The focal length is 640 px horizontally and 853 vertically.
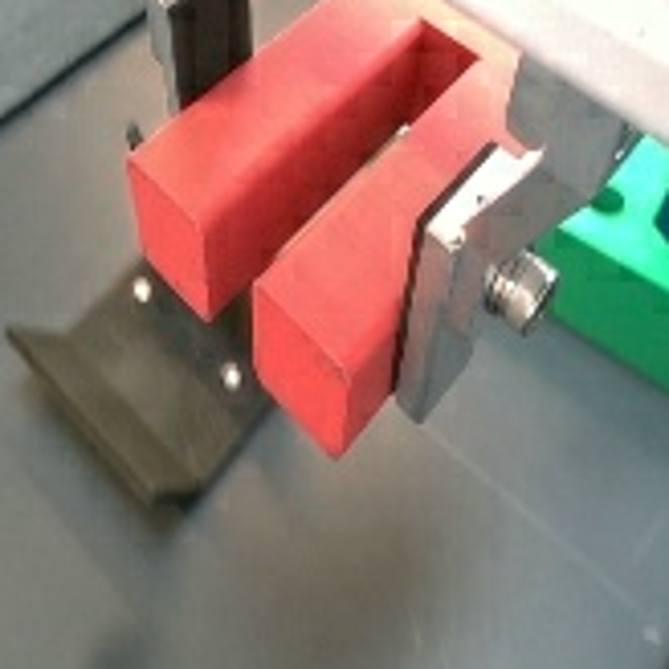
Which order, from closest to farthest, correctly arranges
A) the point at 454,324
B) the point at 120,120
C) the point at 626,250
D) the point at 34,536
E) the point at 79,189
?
the point at 454,324 → the point at 34,536 → the point at 626,250 → the point at 79,189 → the point at 120,120

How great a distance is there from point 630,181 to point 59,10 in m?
0.421

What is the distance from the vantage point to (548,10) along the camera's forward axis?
0.235ft

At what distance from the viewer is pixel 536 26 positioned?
0.073 m

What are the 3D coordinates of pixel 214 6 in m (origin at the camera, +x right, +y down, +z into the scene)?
(-0.027, -0.056, 0.144)

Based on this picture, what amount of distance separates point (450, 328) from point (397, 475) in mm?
222

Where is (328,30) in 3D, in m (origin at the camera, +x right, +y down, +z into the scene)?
(-0.002, -0.057, 0.161)

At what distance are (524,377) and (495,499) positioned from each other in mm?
64

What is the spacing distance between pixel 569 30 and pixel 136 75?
484 millimetres

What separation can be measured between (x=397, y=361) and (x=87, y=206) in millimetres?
357

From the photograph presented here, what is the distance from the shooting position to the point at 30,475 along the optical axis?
1.076 ft

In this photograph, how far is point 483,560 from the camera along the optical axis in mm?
314

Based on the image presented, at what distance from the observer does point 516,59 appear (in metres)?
0.156

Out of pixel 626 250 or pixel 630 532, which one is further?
pixel 626 250

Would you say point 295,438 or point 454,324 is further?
point 295,438

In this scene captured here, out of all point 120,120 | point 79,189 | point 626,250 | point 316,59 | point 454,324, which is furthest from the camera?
point 120,120

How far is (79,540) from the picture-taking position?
0.311 m

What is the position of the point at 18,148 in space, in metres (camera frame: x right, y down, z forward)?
(-0.233, -0.103, 0.455)

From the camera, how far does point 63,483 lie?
1.071 ft

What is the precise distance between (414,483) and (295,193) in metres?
0.206

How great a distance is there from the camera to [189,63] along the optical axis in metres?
0.147

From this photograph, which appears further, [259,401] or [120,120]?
[120,120]

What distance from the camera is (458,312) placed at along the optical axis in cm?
11.7
